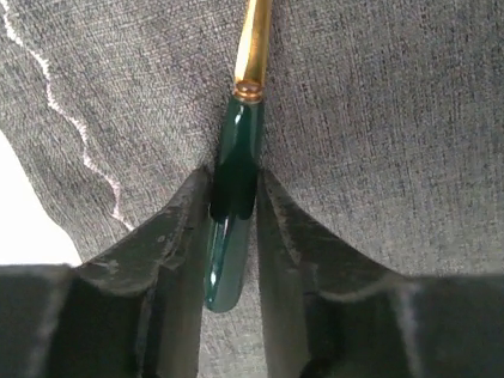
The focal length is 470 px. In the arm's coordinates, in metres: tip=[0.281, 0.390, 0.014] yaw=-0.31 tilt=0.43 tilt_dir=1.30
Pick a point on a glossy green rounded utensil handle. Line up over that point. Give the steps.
Glossy green rounded utensil handle: pixel (235, 181)
Going straight down, the gripper lands at: (231, 177)
Error right in the image ≈ 0.001 m
Error up in the image ≈ 0.003 m
Image right, in the arm's axes = (cos(yaw), sin(yaw)) = (cos(-0.31), sin(-0.31)) = (0.952, -0.305)
Image up, in the arm's axes = (-sin(yaw), cos(yaw)) = (0.305, 0.952)
Move = error right × image right + error up × image up = 0.001 × (0.952, -0.305) + 0.003 × (0.305, 0.952) = (0.002, 0.003) m
Target = tip + move = (0.281, 0.390) + (0.002, 0.003) = (0.283, 0.393) m
Distance to move = √(0.002² + 0.003²) = 0.004 m
Lined up to begin with (within 0.02 m)? 0.004 < 0.02, so yes
